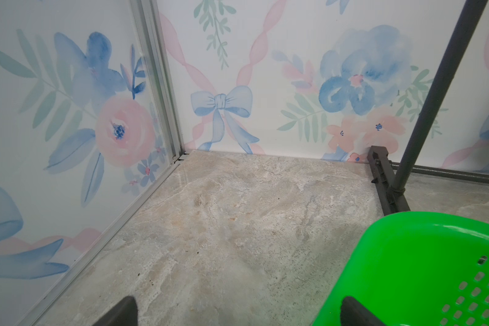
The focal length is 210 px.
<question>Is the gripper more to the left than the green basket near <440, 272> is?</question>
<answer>yep</answer>
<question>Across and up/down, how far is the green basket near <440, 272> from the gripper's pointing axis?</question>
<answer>right: 15.4 centimeters, then down: 4.0 centimeters</answer>
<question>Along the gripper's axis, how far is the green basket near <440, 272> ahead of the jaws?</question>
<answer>5.3 centimeters</answer>
